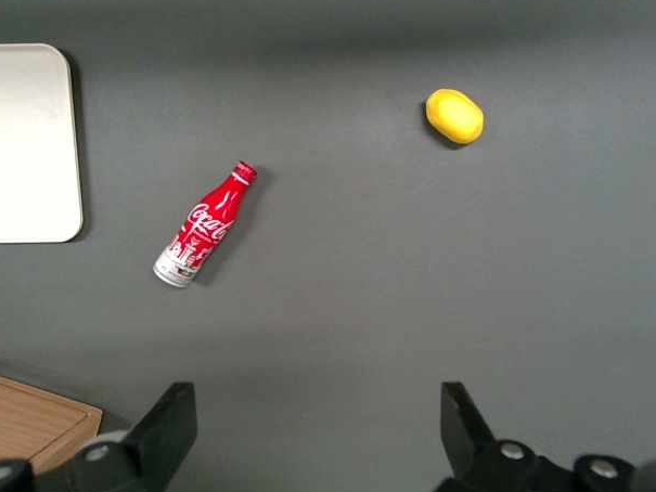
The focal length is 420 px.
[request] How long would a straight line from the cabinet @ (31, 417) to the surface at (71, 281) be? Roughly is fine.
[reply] 0.19m.
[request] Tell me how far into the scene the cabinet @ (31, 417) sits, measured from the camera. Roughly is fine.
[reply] 0.58m.
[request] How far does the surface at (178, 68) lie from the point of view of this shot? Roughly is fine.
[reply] 0.57m.
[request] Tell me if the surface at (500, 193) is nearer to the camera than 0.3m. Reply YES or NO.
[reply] NO.
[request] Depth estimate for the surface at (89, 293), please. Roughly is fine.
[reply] 0.62m.
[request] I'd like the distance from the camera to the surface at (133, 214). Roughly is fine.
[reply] 0.60m.
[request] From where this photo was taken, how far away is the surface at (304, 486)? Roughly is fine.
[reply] 0.64m.
